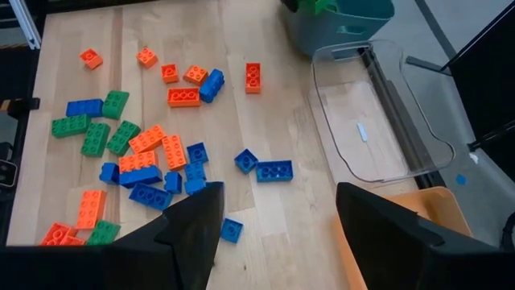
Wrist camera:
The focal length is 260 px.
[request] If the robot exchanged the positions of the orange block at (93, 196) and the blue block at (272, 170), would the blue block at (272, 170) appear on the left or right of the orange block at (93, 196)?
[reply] left
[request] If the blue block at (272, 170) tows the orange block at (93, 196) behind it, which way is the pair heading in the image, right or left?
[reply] right
